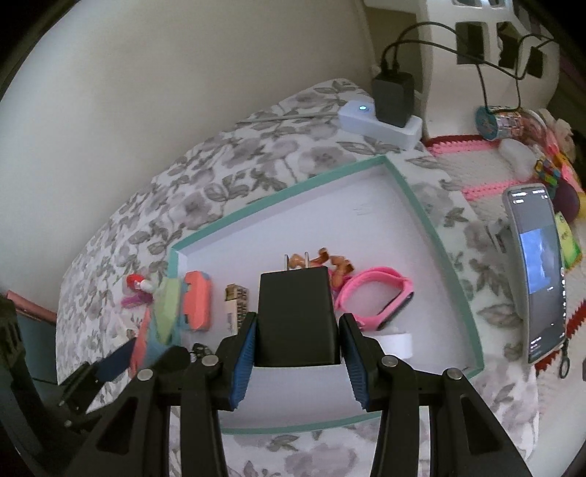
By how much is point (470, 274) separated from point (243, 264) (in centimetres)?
24.4

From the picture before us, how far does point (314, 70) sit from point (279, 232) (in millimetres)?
400

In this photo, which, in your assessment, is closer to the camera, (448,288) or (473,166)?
(448,288)

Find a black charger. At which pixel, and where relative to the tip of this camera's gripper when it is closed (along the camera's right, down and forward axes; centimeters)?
[295, 316], offset (-0.2, -0.9, -2.2)

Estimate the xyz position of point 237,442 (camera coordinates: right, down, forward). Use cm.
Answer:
(-6.5, 20.0, 18.0)

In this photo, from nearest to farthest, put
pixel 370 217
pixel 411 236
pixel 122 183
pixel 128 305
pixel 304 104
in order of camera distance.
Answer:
pixel 411 236
pixel 370 217
pixel 128 305
pixel 304 104
pixel 122 183

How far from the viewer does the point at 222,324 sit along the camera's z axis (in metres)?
0.235

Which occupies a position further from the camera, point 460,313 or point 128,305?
point 128,305

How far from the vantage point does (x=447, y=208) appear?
0.201 m

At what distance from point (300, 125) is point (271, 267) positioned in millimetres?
244

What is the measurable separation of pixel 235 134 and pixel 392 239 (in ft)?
1.159

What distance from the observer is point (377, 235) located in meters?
0.216

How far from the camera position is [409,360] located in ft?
0.537

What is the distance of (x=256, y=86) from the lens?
14.78 inches

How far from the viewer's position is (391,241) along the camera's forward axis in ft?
0.684

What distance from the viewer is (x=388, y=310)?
0.548ft

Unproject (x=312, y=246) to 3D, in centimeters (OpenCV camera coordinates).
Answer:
(1.6, -1.3, 23.5)

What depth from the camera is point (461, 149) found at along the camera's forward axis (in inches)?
8.97
